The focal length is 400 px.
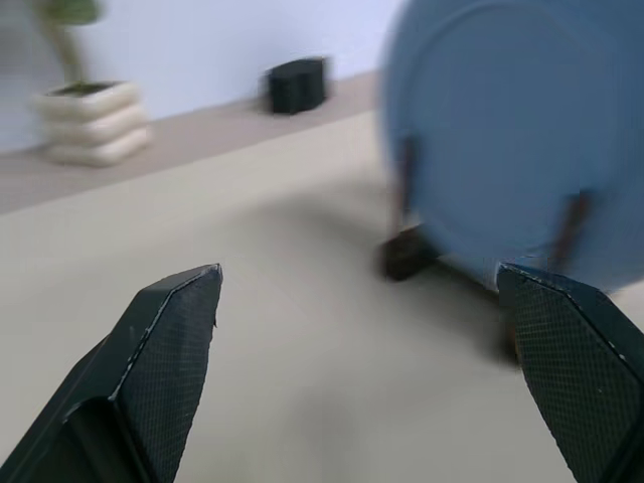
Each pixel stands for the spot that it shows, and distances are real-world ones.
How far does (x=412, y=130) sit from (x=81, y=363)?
0.672 ft

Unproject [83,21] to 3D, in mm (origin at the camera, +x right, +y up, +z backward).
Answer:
(-268, 250, -448)

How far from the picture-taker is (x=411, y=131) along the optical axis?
0.23 m

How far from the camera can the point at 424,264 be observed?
26.5cm

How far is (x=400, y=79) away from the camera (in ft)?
0.73

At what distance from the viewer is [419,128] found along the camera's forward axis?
223mm

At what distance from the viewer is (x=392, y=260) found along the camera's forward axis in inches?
9.97

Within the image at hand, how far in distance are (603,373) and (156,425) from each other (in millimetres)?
73

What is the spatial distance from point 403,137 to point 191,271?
6.79 inches

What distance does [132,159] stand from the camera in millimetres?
474

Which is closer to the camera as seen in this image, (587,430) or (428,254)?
(587,430)

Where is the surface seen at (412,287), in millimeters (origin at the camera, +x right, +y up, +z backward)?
(58, -29, -254)

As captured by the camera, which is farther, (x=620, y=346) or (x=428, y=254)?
(x=428, y=254)

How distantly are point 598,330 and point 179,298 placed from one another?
0.07 m

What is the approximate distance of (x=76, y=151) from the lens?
0.46 m

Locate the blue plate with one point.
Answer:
(502, 140)

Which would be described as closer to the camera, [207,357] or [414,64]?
[207,357]

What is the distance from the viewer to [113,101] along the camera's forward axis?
0.45 metres
